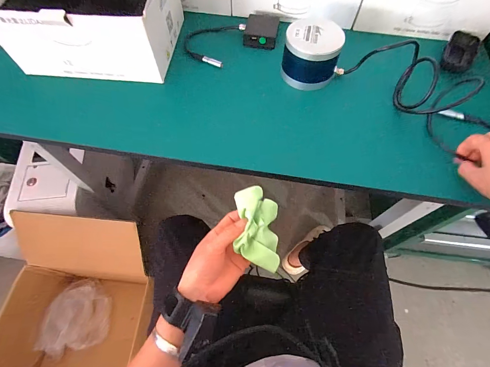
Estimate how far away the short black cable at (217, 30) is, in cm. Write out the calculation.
Endpoints: (184, 51), (245, 24)
Real size ≈ 13.8 cm
Size in the image = √((245 - 184)² + (51 - 24)²) = 67 px
Focal length ≈ 260 px
Distance from the camera = focal length × real size / size in the image = 260 × 13.8 / 67 = 53.6 cm
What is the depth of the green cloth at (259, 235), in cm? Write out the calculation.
Endpoints: (255, 185), (257, 266)
Real size ≈ 11.3 cm
Size in the image = √((257 - 255)² + (266 - 185)²) = 81 px
Distance from the camera = focal length × real size / size in the image = 260 × 11.3 / 81 = 36.3 cm
